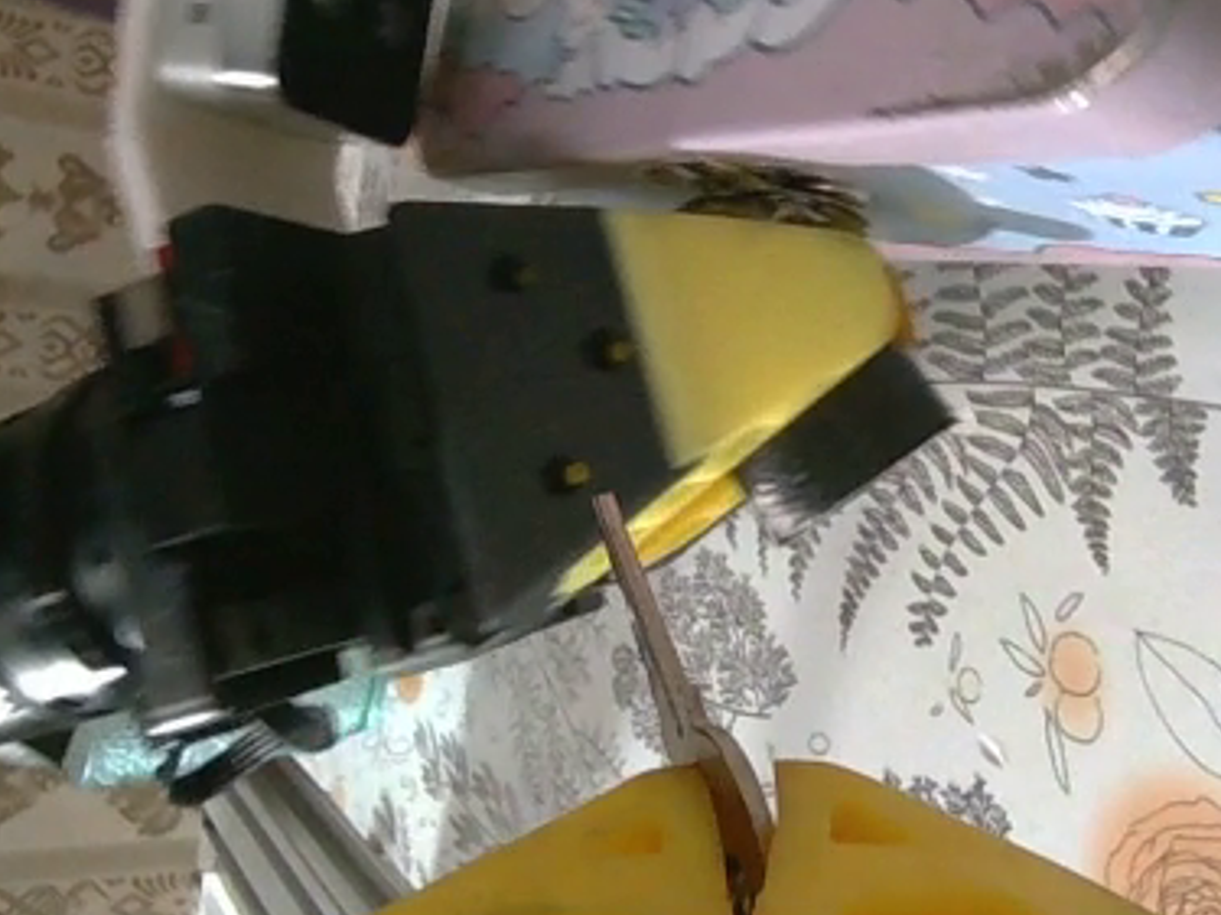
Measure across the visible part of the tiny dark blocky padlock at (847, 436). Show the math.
Physical span ≈ 3.0 cm
Edges: (760, 499), (927, 380)
Span in the image = √((927 − 760)² + (499 − 380)²) = 205 px
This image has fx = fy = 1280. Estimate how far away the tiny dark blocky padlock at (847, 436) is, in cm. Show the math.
Distance = focal length × physical span ÷ span in the image = 1280 × 3.0 ÷ 205 = 18.7 cm
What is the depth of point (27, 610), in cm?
18.6
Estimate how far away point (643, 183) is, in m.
0.179
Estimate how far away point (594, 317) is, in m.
0.164
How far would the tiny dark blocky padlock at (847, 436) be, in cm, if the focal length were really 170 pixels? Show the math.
Distance = focal length × physical span ÷ span in the image = 170 × 3.0 ÷ 205 = 2.5 cm
